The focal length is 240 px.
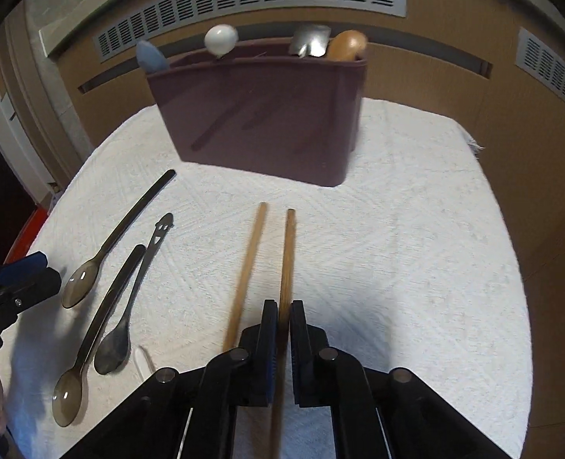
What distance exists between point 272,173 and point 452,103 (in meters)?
0.33

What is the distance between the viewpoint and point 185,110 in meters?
0.18

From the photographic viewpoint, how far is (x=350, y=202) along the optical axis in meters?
0.18

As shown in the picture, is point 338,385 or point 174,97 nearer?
point 338,385

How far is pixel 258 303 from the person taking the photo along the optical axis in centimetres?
13.8

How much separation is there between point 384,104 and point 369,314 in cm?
31.5

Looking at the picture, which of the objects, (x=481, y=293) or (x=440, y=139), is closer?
(x=481, y=293)

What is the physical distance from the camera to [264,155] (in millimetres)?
191

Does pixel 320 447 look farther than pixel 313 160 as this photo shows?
No

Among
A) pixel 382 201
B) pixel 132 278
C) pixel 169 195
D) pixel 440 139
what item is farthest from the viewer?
pixel 440 139

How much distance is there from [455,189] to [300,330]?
0.666ft

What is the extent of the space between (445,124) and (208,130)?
0.32 metres

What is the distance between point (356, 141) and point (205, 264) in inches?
7.58

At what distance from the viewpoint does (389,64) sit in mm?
267

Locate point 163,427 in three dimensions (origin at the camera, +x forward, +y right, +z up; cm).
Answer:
(4.1, -3.2, -5.2)

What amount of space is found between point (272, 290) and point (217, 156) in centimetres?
13.8

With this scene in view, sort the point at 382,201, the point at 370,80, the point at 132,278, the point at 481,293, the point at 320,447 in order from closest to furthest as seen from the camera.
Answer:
the point at 320,447, the point at 481,293, the point at 132,278, the point at 382,201, the point at 370,80

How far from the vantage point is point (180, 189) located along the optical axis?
209 millimetres

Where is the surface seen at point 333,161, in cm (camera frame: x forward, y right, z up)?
(17.4, 3.8, 5.2)

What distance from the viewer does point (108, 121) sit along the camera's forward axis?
18.16 inches

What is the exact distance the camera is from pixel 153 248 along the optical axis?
0.17 meters

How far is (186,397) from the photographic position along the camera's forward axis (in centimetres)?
5.9

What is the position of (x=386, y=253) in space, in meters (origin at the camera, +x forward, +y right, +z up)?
(0.152, 0.070, -0.015)
